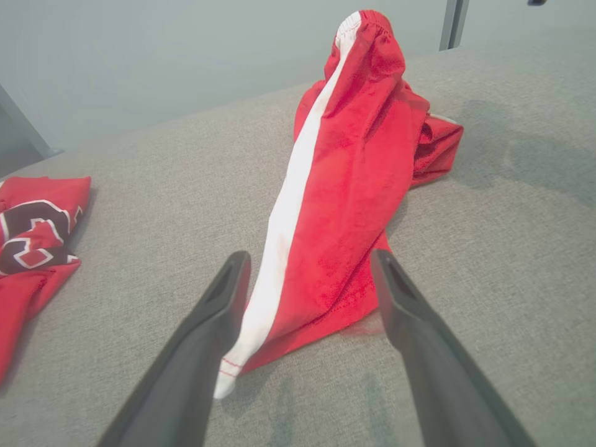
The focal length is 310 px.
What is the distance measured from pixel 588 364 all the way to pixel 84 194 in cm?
40.2

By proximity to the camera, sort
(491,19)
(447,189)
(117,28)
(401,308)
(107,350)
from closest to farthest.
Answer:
(401,308)
(107,350)
(447,189)
(117,28)
(491,19)

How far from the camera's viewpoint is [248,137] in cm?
34.0

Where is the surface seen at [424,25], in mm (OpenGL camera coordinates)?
(298, 472, -693)

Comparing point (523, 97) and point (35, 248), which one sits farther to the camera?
point (523, 97)

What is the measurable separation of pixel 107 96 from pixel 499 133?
69.8 centimetres

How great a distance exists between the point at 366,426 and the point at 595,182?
26.2 centimetres

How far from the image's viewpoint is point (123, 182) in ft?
1.040

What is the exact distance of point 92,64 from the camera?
1.895 feet

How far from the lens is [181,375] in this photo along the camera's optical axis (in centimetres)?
6.4

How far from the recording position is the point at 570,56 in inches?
15.26

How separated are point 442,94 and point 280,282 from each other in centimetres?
30.4

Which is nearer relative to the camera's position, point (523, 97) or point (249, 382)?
point (249, 382)

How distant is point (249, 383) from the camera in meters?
0.180

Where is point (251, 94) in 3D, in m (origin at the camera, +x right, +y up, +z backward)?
(-0.108, 0.294, -0.697)

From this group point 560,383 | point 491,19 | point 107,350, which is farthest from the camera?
point 491,19

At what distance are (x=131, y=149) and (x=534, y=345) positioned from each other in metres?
0.422

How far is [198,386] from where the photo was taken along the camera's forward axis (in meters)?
0.066

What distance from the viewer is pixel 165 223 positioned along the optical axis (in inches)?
10.40

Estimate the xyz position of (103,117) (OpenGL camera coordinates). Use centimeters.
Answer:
(-41.2, 22.6, -65.4)

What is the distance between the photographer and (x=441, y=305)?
7.59 inches

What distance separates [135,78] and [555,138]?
698 millimetres

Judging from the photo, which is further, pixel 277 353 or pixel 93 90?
pixel 93 90
